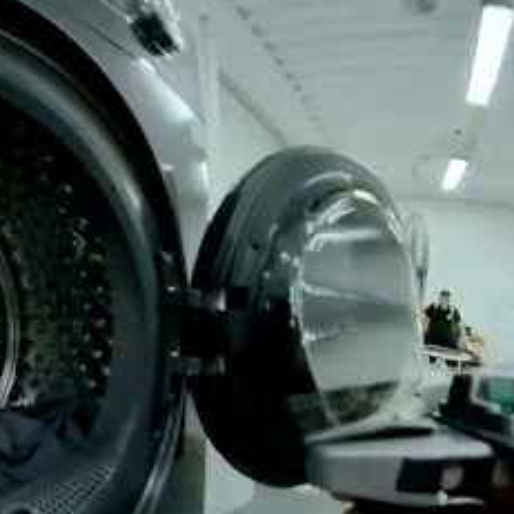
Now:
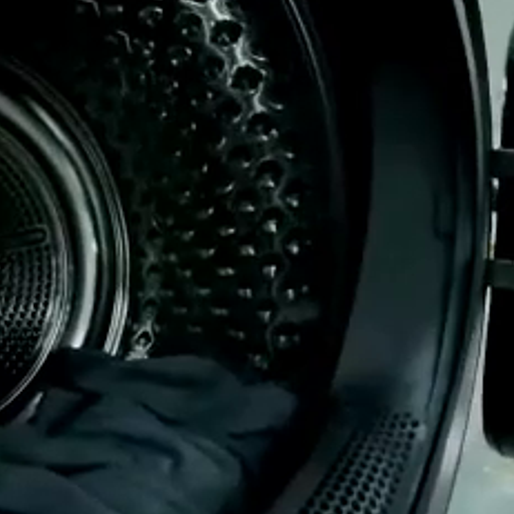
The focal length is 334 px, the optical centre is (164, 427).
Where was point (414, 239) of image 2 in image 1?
[131, 348]
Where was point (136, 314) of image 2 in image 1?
[21, 377]
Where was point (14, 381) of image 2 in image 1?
out of view
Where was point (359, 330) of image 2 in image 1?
[106, 400]
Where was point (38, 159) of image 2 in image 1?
out of view
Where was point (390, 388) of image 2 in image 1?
[112, 434]
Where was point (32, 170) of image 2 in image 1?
out of view
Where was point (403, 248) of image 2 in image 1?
[126, 353]
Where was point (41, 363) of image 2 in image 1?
out of view
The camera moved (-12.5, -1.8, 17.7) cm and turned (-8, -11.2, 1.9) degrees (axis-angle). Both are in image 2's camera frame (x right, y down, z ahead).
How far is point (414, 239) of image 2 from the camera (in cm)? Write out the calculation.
Match in image 1: (131, 348)
Lens distortion: too large to triangulate
Estimated depth ≈ 16.2 cm
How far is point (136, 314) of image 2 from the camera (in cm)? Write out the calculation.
Match in image 1: (21, 377)
Lens distortion: too large to triangulate
Estimated depth ≈ 49.3 cm
